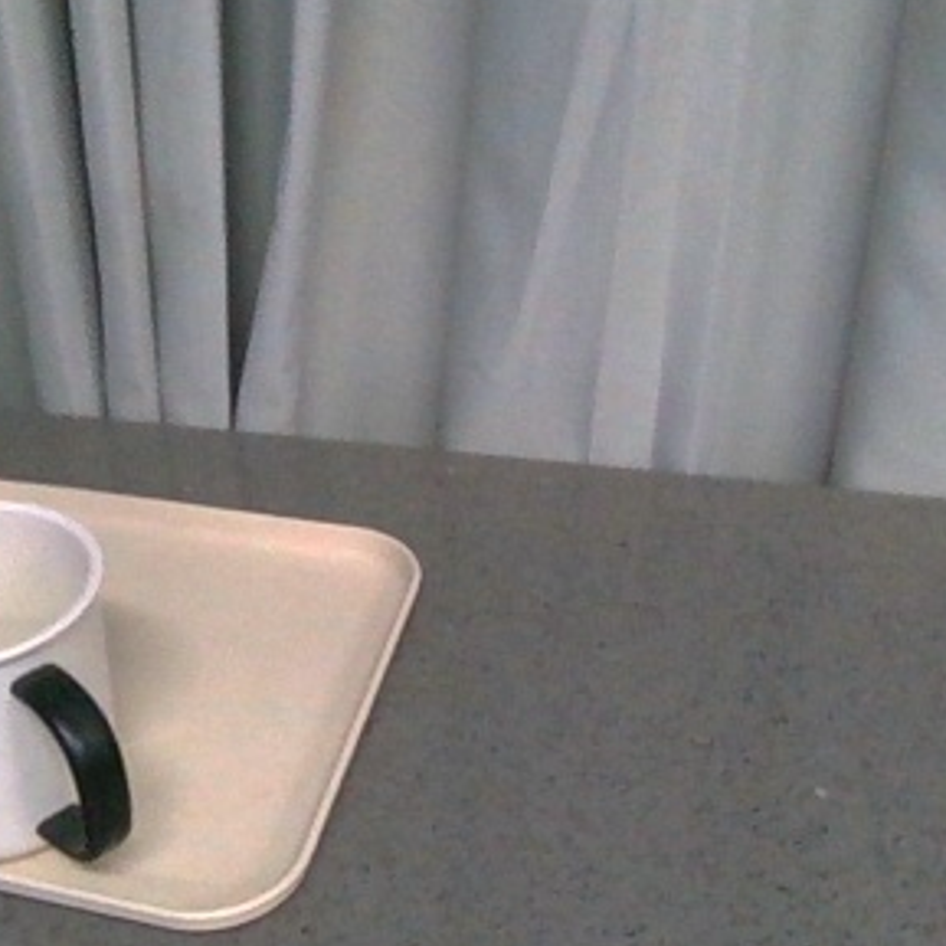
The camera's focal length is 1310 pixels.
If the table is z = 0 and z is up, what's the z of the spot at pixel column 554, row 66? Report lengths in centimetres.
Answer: 19.5
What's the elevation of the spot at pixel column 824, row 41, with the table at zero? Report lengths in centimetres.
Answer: 20.2
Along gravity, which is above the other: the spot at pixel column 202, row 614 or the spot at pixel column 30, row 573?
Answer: spot at pixel column 30, row 573
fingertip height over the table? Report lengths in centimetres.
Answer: 23.3
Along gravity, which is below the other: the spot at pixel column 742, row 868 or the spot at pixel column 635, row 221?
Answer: spot at pixel column 742, row 868
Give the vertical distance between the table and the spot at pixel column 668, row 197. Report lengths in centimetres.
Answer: 14.4
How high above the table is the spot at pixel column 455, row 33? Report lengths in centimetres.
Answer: 20.2
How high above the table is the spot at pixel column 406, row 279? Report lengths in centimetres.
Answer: 8.9
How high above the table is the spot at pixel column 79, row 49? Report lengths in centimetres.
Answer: 19.3
